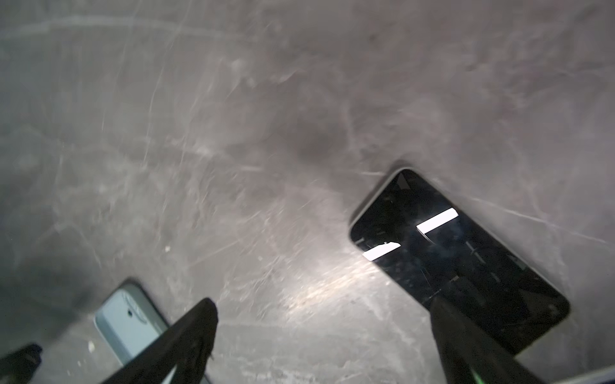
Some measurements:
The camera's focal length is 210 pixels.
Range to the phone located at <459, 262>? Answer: 156 millimetres
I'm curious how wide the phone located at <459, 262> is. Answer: 70 millimetres
